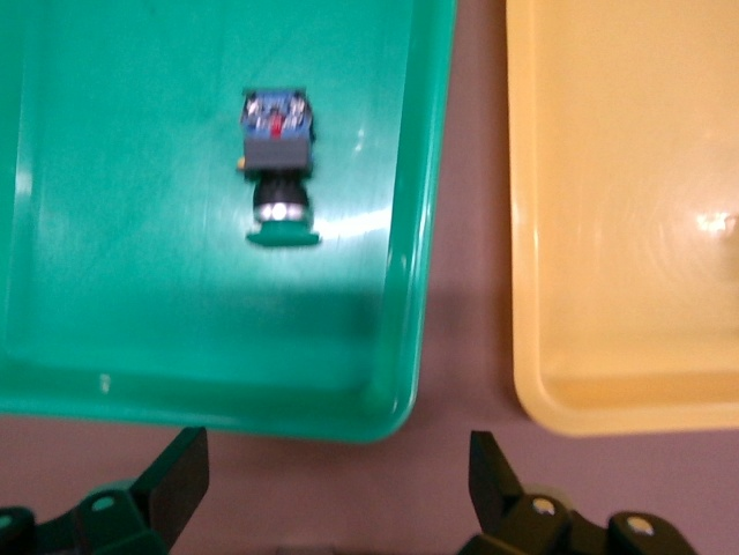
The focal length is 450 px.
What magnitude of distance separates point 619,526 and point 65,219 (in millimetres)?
289

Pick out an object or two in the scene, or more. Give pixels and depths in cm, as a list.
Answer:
- green tray [137,302]: 25.5 cm
- yellow tray [622,231]: 26.8 cm
- green button [277,162]: 22.7 cm

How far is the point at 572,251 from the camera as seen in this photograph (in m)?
0.267

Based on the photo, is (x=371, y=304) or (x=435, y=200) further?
(x=371, y=304)

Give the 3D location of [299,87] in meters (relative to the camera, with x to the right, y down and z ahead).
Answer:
(-0.042, -0.110, 0.255)

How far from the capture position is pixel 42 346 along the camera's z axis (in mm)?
253

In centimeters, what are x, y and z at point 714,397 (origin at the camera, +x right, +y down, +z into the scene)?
(19.9, 6.9, 25.8)

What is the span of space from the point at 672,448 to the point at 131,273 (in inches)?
13.57

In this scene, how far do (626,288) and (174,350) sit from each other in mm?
271

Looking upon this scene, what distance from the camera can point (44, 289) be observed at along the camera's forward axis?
25.2cm

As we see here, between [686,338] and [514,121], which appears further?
[686,338]

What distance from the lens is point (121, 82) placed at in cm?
24.9

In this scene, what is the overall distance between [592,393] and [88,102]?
1.092ft

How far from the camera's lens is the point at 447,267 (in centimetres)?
26.5

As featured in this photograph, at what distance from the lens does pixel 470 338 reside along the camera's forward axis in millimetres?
267

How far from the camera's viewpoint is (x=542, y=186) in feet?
0.867

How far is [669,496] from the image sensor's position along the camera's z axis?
0.279 m
